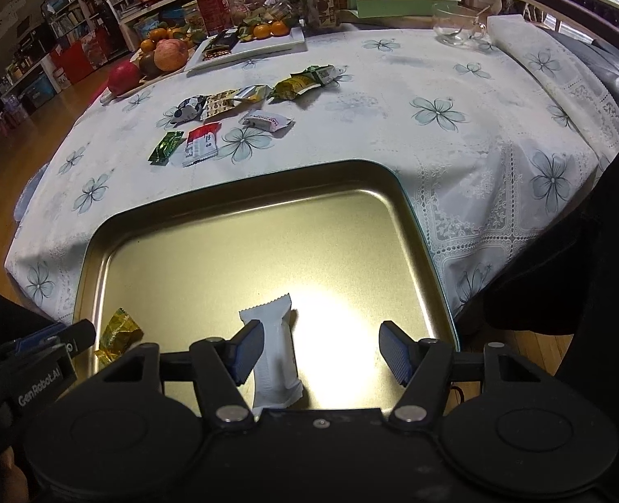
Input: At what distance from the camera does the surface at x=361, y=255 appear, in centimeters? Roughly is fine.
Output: Roughly 24 cm from the viewpoint.
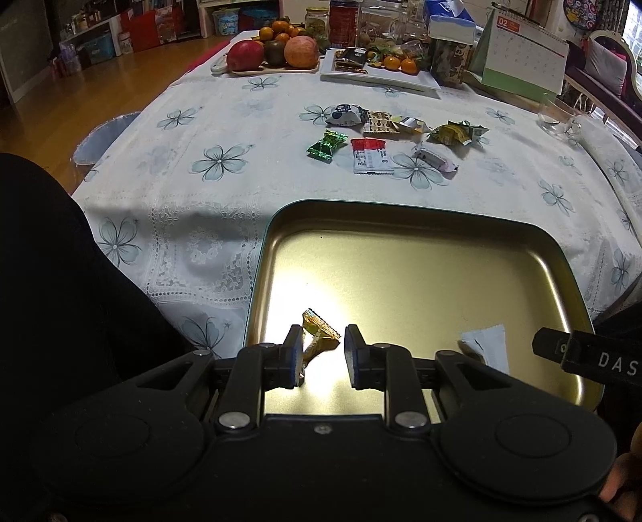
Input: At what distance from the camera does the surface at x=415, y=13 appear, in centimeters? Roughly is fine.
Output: Roughly 55 cm from the viewpoint.
